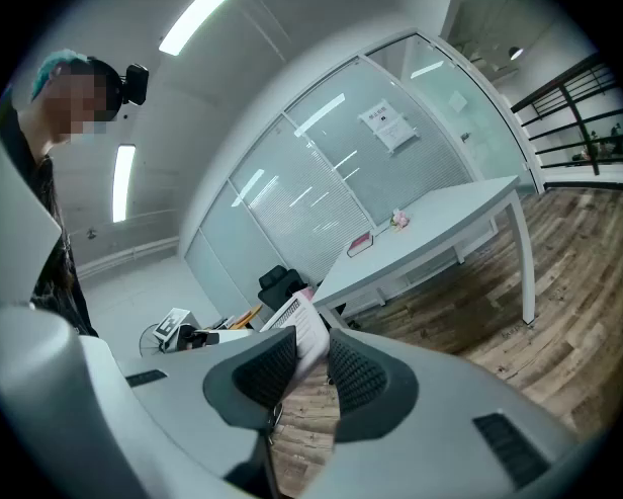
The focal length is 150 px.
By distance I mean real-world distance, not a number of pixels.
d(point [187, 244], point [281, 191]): 2.44 m.
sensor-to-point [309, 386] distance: 1.07 m.
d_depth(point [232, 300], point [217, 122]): 0.79 m.
